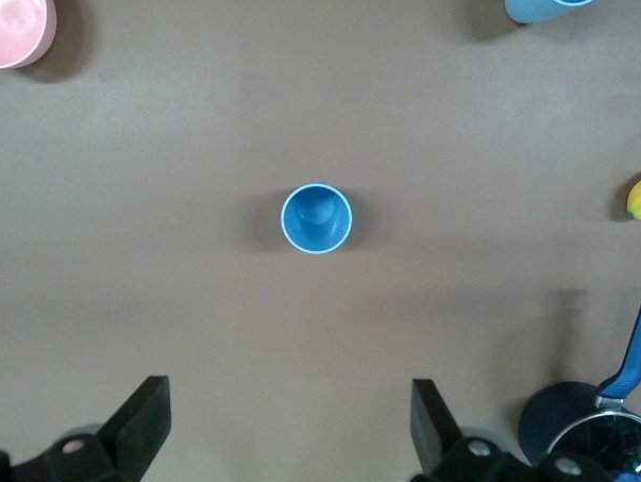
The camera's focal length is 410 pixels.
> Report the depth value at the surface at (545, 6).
Depth: 438mm.
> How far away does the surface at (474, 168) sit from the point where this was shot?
About 550mm from the camera.
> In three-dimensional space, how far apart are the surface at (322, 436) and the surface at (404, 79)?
Approximately 534mm.
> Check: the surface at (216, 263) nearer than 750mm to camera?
Yes
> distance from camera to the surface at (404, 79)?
524mm.
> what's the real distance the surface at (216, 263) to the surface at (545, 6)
Best guess: 500mm.
